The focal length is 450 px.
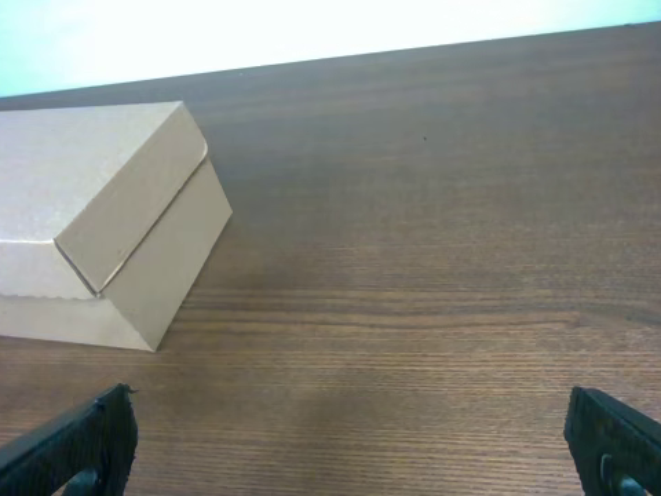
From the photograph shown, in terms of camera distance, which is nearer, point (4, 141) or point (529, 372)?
point (529, 372)

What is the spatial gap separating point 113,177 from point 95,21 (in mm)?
463

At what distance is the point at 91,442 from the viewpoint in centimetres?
8.1

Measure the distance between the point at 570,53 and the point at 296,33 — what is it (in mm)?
325

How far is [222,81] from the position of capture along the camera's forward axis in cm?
58.1

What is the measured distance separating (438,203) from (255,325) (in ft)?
0.53

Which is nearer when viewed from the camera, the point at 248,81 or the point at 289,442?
the point at 289,442

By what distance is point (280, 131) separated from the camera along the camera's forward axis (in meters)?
0.46

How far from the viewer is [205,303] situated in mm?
309

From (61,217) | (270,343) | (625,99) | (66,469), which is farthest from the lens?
(625,99)

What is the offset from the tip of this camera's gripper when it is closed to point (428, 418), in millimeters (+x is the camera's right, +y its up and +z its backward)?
(45, -51, -128)

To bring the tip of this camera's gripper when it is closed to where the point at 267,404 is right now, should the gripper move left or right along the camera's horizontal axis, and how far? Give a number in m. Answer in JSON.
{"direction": "left", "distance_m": 0.039}

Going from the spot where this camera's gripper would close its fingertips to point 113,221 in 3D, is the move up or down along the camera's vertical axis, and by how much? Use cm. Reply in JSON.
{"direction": "up", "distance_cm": 4.9}

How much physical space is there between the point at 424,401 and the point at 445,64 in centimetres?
41.0

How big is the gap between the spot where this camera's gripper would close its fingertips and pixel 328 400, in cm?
15.3

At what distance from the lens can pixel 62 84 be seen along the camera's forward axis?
657mm

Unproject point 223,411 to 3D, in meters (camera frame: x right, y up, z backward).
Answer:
(-0.058, -0.090, -0.248)

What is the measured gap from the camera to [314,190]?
377 millimetres

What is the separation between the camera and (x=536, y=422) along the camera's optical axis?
8.28 inches

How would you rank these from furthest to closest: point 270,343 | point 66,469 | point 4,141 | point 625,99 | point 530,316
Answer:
point 625,99 > point 4,141 > point 270,343 > point 530,316 > point 66,469

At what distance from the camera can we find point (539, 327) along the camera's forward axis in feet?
0.81

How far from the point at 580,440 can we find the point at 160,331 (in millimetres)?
260

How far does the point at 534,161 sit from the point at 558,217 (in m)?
0.07

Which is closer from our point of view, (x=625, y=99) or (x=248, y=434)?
(x=248, y=434)

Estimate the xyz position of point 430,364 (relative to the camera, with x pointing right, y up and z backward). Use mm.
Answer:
(55, -64, -244)

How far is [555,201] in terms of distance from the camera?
314 millimetres

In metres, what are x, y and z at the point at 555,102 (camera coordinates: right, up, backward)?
(0.213, 0.137, -0.408)
